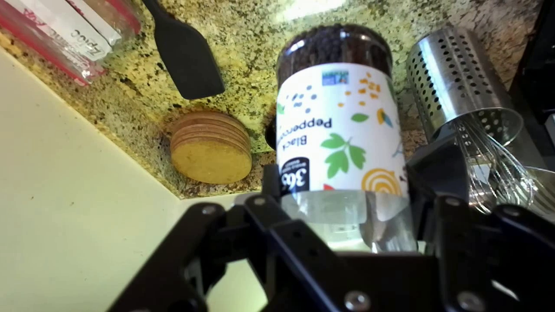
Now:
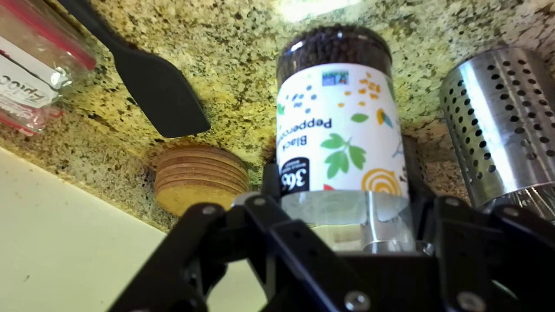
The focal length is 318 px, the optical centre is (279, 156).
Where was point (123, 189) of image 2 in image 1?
[144, 147]
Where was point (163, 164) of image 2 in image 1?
[179, 126]
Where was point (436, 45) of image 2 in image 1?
[402, 24]
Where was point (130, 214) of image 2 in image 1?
[147, 170]
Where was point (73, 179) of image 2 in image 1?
[107, 130]
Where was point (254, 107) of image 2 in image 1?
[261, 74]
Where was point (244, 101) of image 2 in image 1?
[254, 69]
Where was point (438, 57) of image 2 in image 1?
[403, 34]
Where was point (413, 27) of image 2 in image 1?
[385, 9]
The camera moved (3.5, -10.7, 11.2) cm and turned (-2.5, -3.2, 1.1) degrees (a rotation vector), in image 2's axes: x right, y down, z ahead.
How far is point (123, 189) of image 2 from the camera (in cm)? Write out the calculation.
Match in image 1: (144, 147)
Lens distortion: small
Without the rotation = (144, 147) rotated by (2.5, 3.2, -1.1) degrees = (164, 136)
Disparity in y = 136 − 189 = -53 px
Pixels from centre = 136 − 156 = -20 px
Depth = (focal length × move down − pixels from centre × move ahead) / disparity = (318 × (-10.7) − (-20) × 11.2) / (-53) = (-3402.6 − (-224)) / (-53) = -3178.6 / (-53) = 60.0 cm
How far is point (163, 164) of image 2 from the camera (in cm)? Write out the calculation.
Match in image 1: (179, 126)
Lens distortion: small
Without the rotation = (179, 126) rotated by (2.5, 3.2, -1.1) degrees = (197, 114)
Disparity in y = 114 − 164 = -50 px
Pixels from centre = 114 − 156 = -42 px
Depth = (focal length × move down − pixels from centre × move ahead) / disparity = (318 × (-10.7) − (-42) × 11.2) / (-50) = (-3402.6 − (-470.4)) / (-50) = -2932.2 / (-50) = 58.6 cm
